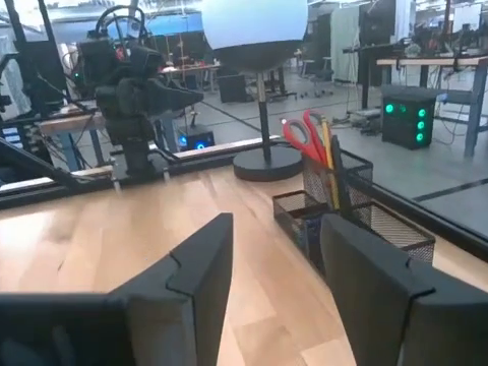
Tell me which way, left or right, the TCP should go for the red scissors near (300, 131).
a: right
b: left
a
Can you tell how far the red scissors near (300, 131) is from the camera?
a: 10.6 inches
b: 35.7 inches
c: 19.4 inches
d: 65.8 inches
c
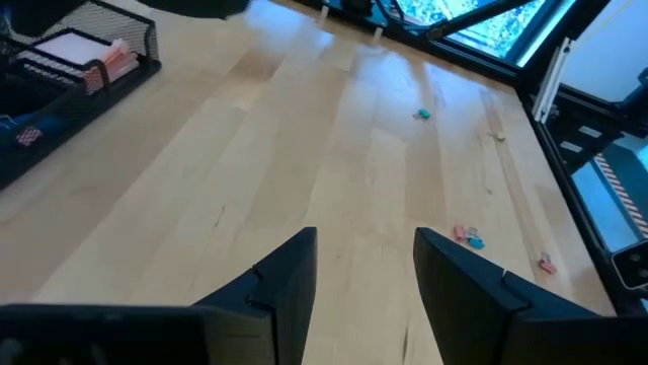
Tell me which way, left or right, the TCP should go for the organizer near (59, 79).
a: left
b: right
a
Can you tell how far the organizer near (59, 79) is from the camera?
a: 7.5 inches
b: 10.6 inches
b
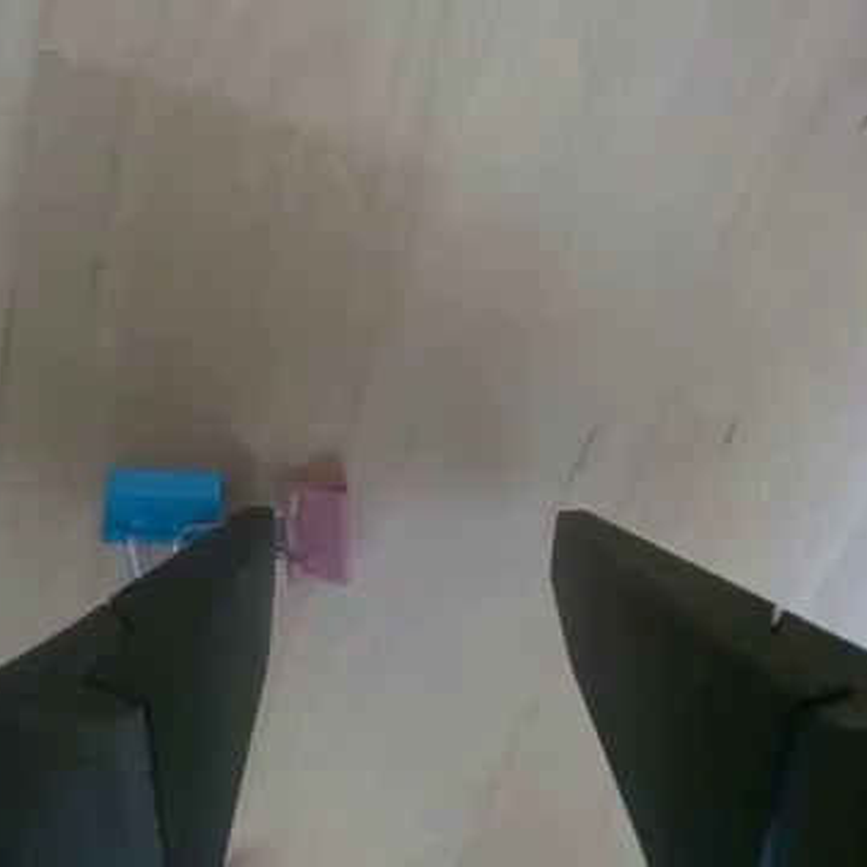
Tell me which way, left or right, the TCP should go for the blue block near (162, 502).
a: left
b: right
a
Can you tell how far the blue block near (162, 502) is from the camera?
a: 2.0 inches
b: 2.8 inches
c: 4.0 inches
c
